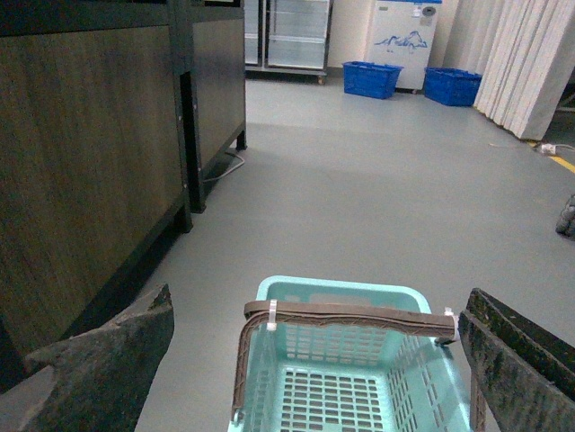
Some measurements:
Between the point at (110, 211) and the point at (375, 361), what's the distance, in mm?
~593 mm
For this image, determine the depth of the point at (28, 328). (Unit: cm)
Its depth is about 51.1 cm.
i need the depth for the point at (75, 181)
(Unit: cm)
Roughly 58.7 cm.
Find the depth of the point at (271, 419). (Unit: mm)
Its depth is about 608 mm.
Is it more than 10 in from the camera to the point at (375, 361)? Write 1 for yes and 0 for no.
1
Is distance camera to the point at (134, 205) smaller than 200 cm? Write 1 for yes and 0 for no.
1
